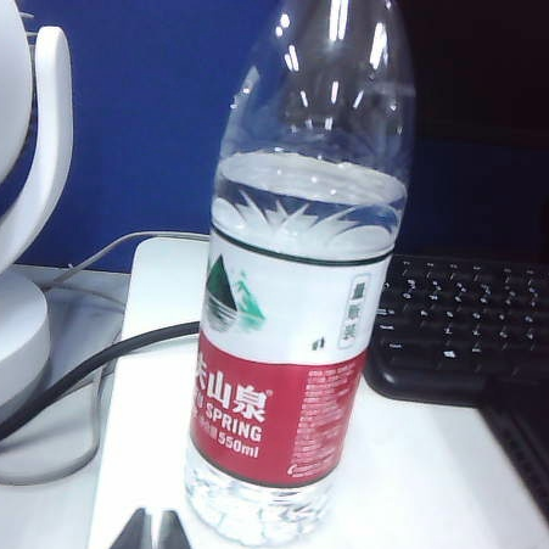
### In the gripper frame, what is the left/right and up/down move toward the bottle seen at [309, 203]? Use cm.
Move the gripper 3.8 centimetres right and 2.3 centimetres up.

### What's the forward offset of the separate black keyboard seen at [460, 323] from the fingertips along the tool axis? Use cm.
25.0 centimetres or so.

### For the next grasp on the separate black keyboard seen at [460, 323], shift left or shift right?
Right for the separate black keyboard seen at [460, 323].

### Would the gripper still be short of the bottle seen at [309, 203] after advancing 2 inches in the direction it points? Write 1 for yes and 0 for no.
1

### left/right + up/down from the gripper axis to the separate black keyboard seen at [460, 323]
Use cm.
You'd move 17.4 centimetres right and 11.7 centimetres down.

